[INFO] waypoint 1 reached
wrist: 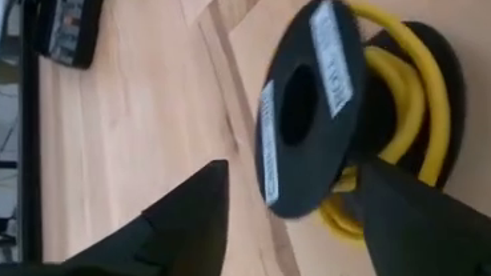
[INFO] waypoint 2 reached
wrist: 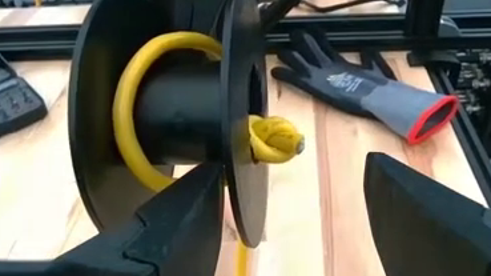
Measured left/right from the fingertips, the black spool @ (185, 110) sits 3 centimeters left.
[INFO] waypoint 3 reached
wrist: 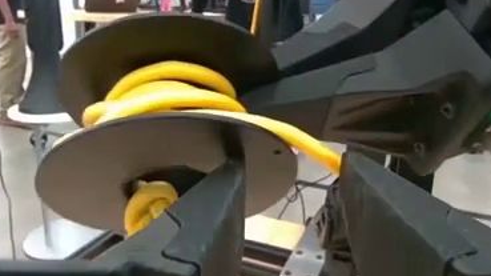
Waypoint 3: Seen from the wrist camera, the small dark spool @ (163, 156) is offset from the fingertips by 3 centimeters left.
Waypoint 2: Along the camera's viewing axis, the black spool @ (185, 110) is 12 centimeters out.
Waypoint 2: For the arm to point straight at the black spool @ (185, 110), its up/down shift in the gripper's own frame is 1 centimeter up.
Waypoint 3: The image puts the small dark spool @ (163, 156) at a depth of 10 centimeters.
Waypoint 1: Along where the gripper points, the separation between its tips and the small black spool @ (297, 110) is 3 centimeters.
